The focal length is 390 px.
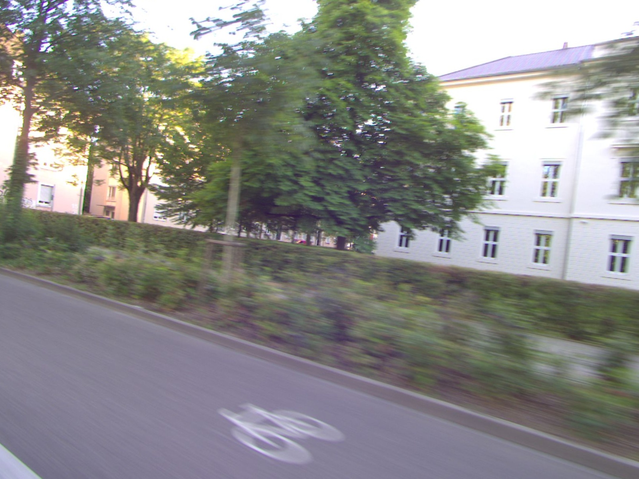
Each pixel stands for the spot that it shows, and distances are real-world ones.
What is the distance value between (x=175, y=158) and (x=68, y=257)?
38.7ft

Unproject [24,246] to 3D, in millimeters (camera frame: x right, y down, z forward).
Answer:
(-7970, 205, 11089)

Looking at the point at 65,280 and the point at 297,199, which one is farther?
the point at 297,199

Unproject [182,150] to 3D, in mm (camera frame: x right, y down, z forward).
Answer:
(-7430, -4646, 21952)

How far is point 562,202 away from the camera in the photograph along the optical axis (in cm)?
2266

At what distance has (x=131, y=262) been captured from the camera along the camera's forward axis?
8.70 meters

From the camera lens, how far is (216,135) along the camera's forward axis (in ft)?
25.8

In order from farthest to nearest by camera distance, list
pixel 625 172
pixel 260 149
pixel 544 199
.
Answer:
pixel 544 199
pixel 260 149
pixel 625 172

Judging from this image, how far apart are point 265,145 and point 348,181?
9.01 metres

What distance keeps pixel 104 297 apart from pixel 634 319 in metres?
10.7

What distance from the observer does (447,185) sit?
1598 cm

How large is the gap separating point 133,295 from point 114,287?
1.19 feet

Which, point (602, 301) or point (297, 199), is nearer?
point (602, 301)

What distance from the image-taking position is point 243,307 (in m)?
7.87

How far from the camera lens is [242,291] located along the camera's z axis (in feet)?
21.8

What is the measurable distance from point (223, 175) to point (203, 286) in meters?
9.47

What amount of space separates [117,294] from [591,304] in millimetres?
10015

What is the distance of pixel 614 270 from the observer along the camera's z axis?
2066 cm

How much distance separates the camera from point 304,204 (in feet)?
45.4

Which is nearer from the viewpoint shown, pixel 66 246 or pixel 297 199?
pixel 66 246

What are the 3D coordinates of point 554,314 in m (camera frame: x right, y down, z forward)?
(5.47, 1.69, 8.87)

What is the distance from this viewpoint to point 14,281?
8.88 meters

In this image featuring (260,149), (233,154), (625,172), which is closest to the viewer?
(625,172)
